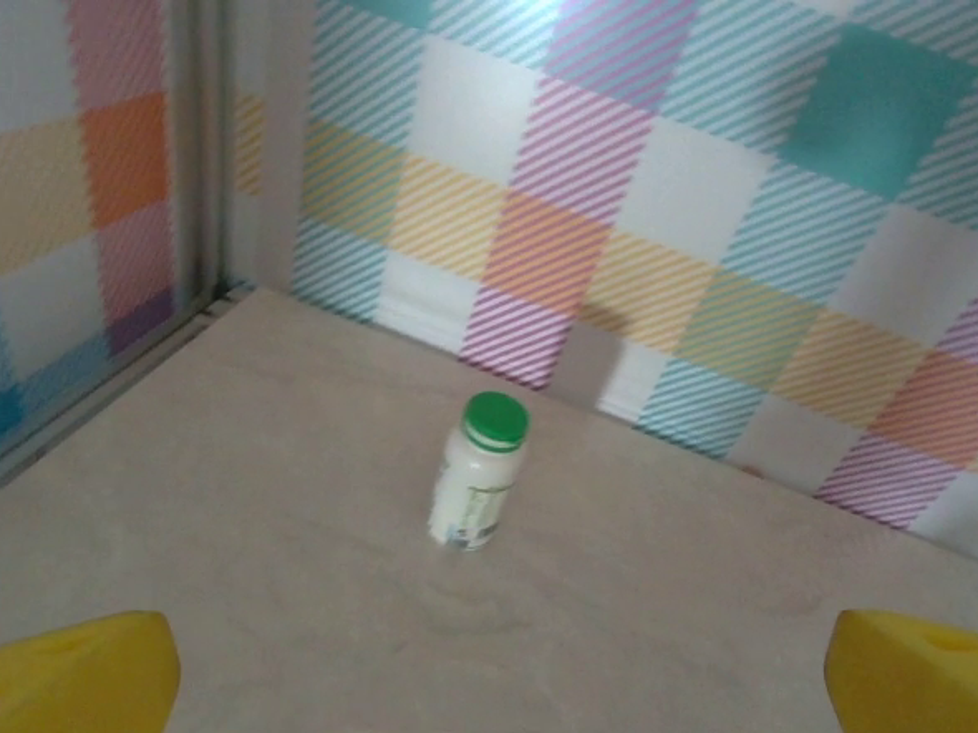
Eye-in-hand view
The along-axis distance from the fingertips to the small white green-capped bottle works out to 10 in.
